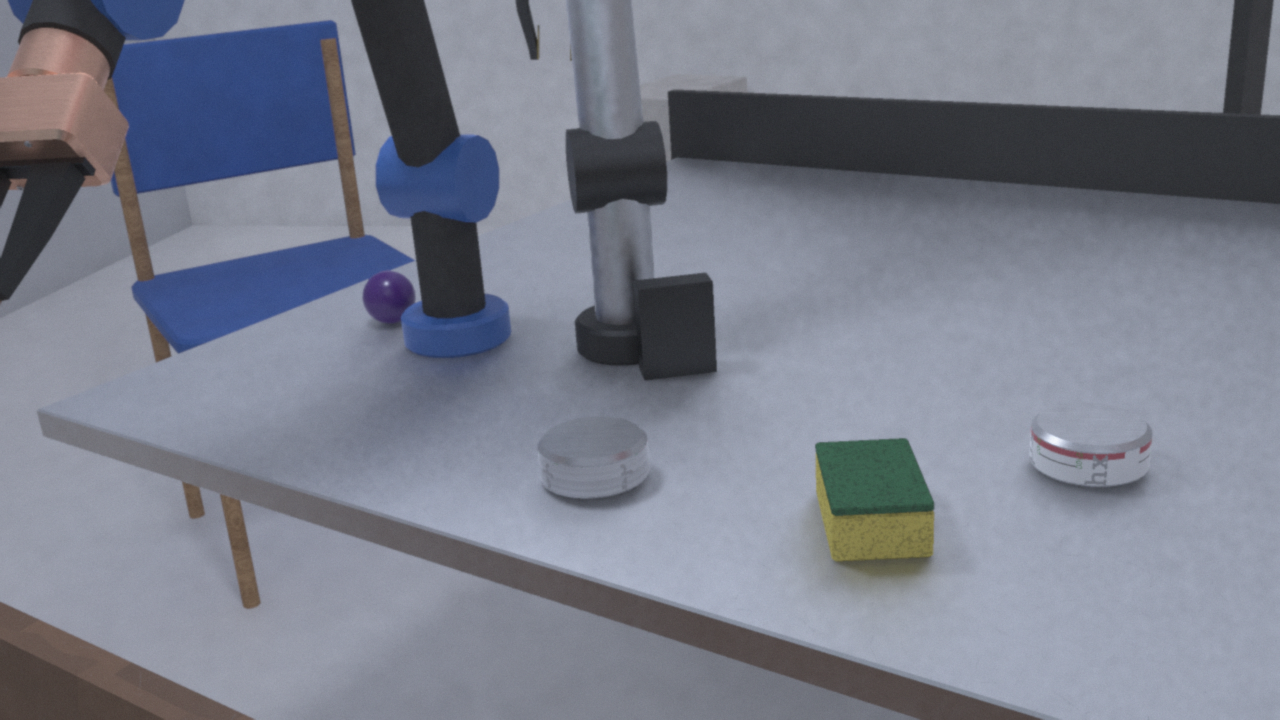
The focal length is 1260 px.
Measure how far the sponge at x=874, y=500 and the surface at x=50, y=263 are from each other. A rough figure will do. -> 352 cm
Which is nearer to the camera, would you say: the box at x=675, y=326 or the ball at x=388, y=296? -> the box
Is the camera closer to the sponge at x=874, y=500 than to the surface at x=260, y=386? Answer yes or no. -> yes
